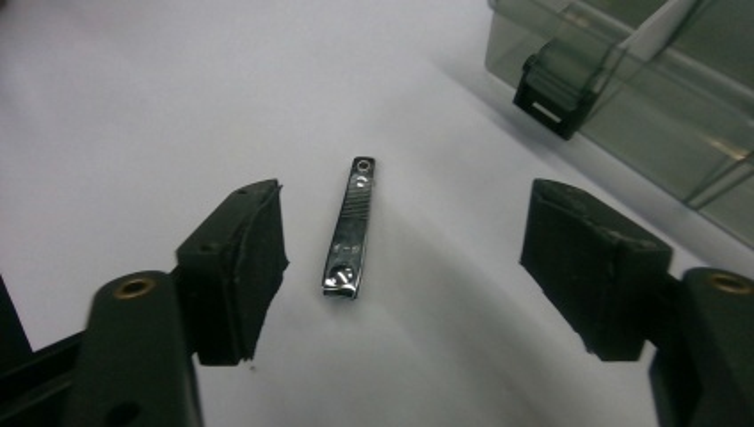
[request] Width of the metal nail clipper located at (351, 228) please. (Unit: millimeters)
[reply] about 12 mm
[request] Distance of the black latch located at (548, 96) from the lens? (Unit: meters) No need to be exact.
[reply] about 0.14 m
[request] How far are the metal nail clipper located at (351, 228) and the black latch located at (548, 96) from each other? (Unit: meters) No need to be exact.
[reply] about 0.08 m
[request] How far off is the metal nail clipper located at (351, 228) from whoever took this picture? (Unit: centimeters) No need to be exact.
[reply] about 14 cm
